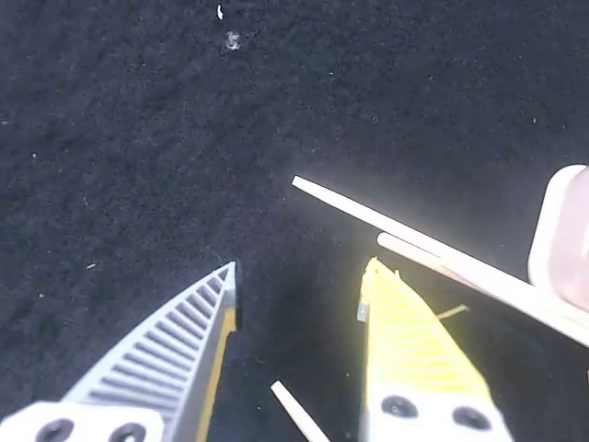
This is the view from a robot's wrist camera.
Depth check: which is nearer the camera, the spot at pixel (x=329, y=128) or the spot at pixel (x=253, y=350)? Reply in plain English.
Comparing the spot at pixel (x=329, y=128) and the spot at pixel (x=253, y=350), the smaller distance from the camera belongs to the spot at pixel (x=253, y=350).

Depth check: which is nearer the camera, the spot at pixel (x=94, y=319) or the spot at pixel (x=28, y=82)? Reply in plain English.
Comparing the spot at pixel (x=94, y=319) and the spot at pixel (x=28, y=82), the smaller distance from the camera belongs to the spot at pixel (x=94, y=319).

Depth check: which is nearer the camera, the spot at pixel (x=511, y=354) or the spot at pixel (x=165, y=60)? Reply in plain English.
Comparing the spot at pixel (x=511, y=354) and the spot at pixel (x=165, y=60), the smaller distance from the camera belongs to the spot at pixel (x=511, y=354).

Please report the distance between the lens and the spot at pixel (x=580, y=56). Reply in plain English.
The spot at pixel (x=580, y=56) has a depth from the camera of 22.3 centimeters.

Determine the distance from the spot at pixel (x=165, y=60) to the spot at pixel (x=580, y=56). Reply in plain English.
The segment joining the spot at pixel (x=165, y=60) and the spot at pixel (x=580, y=56) has a length of 21.7 centimeters.

